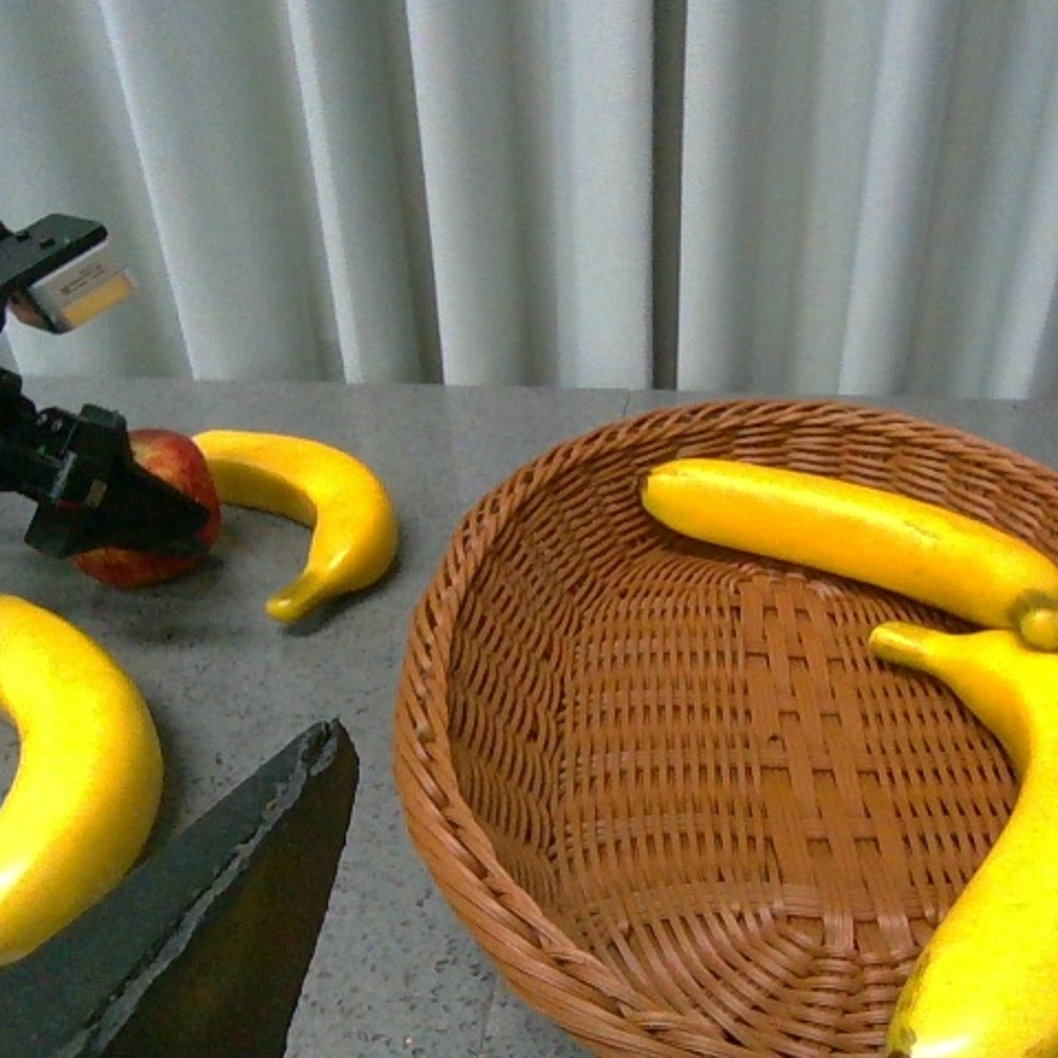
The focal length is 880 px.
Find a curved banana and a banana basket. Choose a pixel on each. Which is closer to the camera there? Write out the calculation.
Curved banana: pixel (915, 549), depth ≈ 34.8 cm
Banana basket: pixel (706, 825), depth ≈ 27.6 cm
Depths: 27.6 < 34.8
Closer to the camera: banana basket
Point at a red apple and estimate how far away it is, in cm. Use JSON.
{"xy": [166, 452], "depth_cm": 39.7}
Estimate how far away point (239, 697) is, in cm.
34.5
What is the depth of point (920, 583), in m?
0.349
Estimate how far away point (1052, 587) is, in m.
0.311
